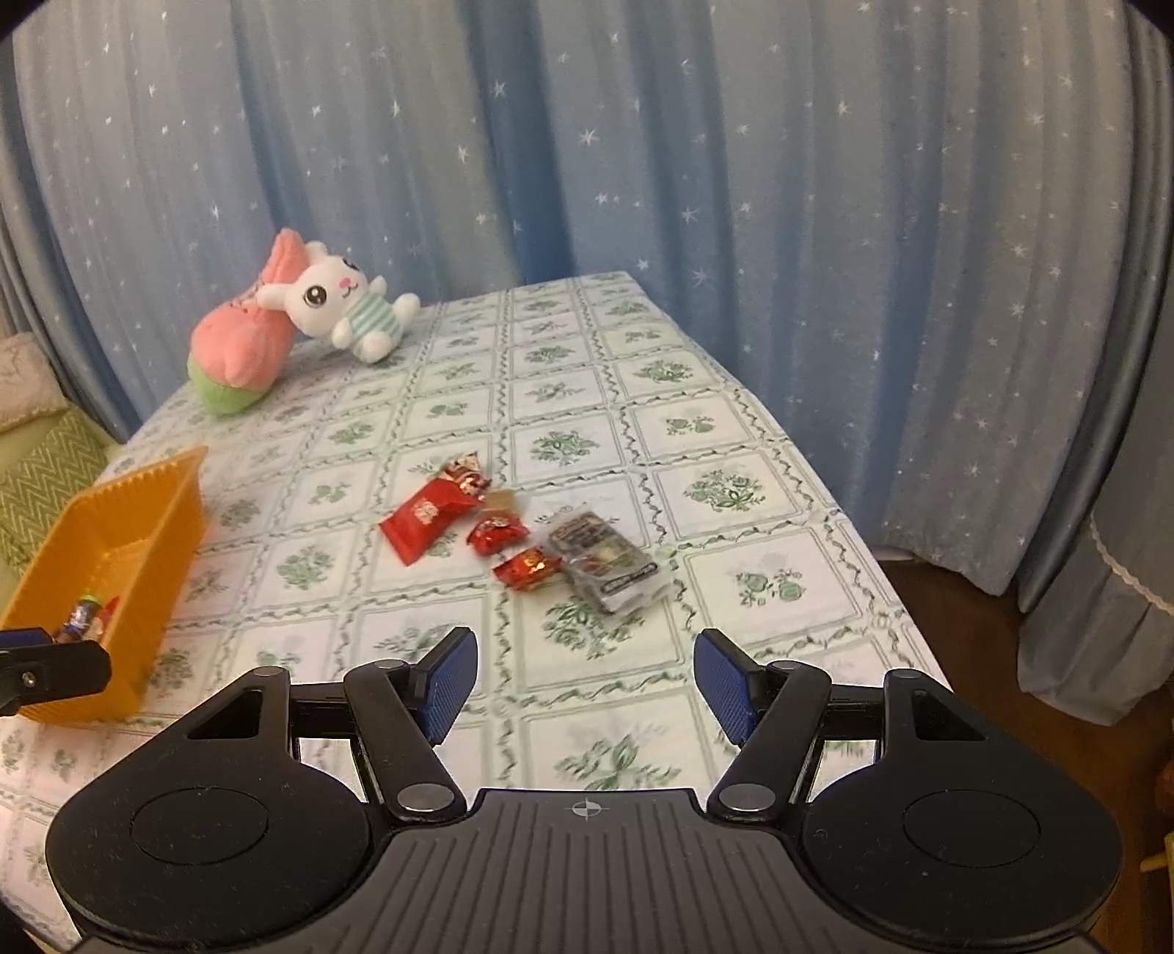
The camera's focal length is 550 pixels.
Input: Depth to the red packet at 454,492, please. I need it in meters. Leave out the unit.
Output: 0.376
Input: Guess the length of the red packet at 454,492. I need it in meters. Leave out the unit.
Output: 0.085
Input: Tell me how far into the scene the white bunny plush sits, measured from the camera. I need it in meters. Leave out the unit.
Output: 0.570
